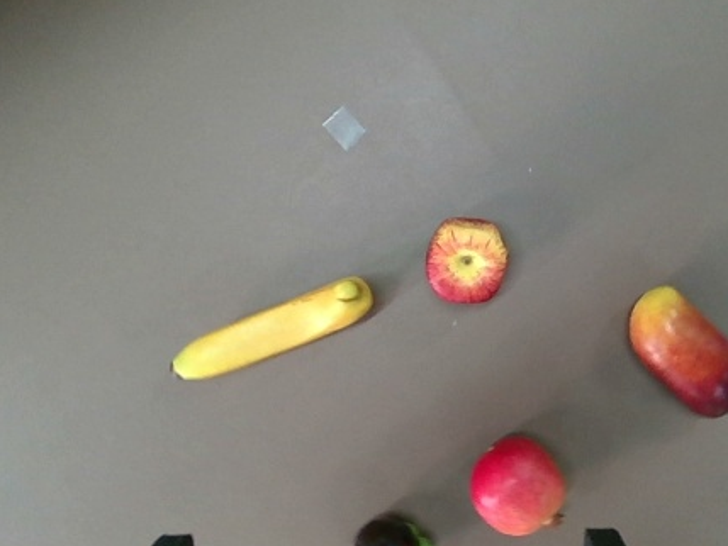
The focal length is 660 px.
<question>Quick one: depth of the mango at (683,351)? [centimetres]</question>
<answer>It's 49.9 centimetres away.</answer>
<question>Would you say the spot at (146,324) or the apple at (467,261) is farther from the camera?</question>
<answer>The spot at (146,324) lies farther out.</answer>
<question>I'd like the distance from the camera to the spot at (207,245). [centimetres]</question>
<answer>59.2 centimetres from the camera.</answer>
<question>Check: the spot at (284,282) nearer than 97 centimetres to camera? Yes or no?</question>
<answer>Yes.</answer>
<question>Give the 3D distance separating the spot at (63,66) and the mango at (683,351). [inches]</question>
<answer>Approximately 22.4 inches.</answer>
